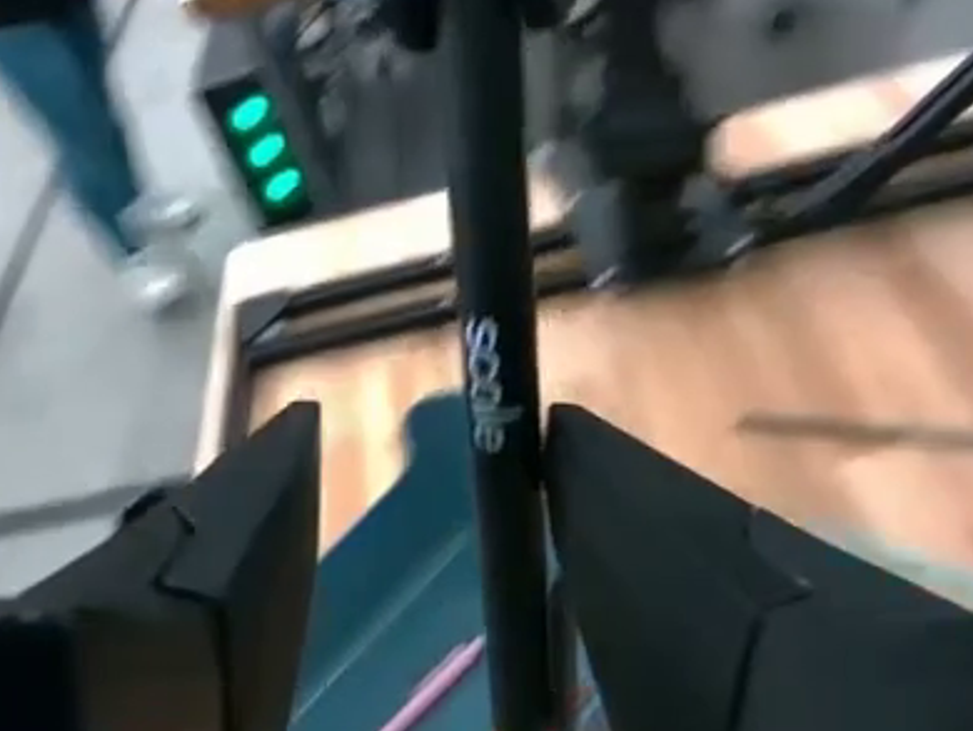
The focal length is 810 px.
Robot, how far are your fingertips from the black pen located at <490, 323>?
20 mm
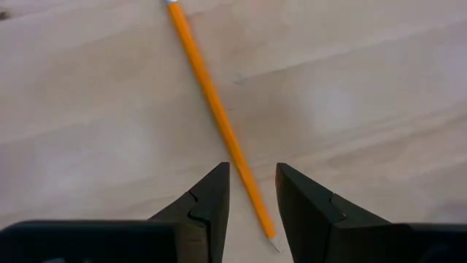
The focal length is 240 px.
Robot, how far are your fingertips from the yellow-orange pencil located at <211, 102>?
61 mm
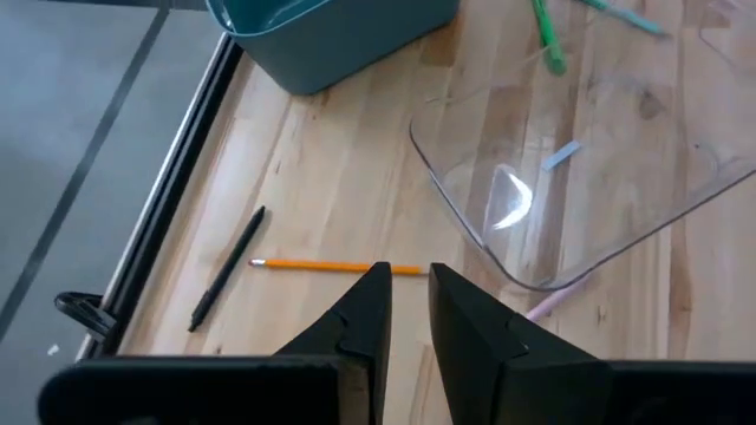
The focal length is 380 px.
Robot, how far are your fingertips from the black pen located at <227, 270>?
335 mm
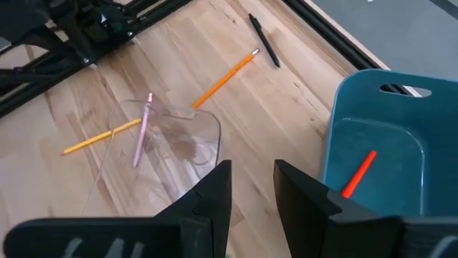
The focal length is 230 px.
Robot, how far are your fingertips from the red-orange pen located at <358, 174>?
325 mm
